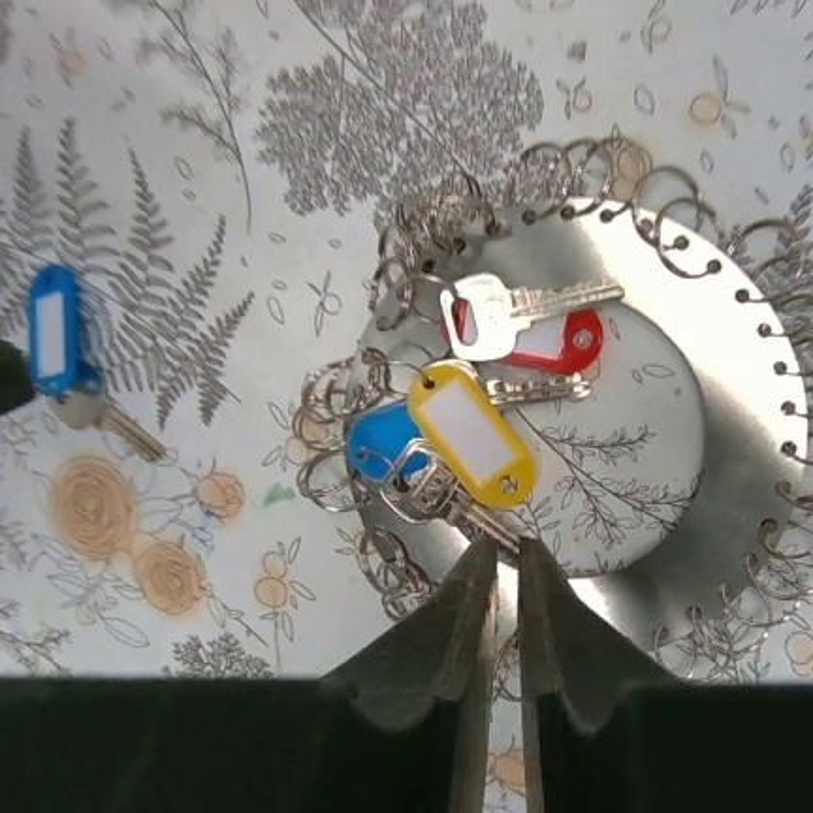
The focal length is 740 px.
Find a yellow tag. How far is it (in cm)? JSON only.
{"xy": [456, 414], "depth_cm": 22.6}
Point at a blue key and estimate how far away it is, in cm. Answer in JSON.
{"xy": [53, 318], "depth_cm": 26.2}
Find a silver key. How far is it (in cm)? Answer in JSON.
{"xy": [79, 409], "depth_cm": 27.2}
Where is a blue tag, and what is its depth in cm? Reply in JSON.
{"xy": [381, 433], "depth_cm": 22.8}
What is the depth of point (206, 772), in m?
0.034
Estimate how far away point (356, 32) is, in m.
0.231
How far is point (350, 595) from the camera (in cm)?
25.2
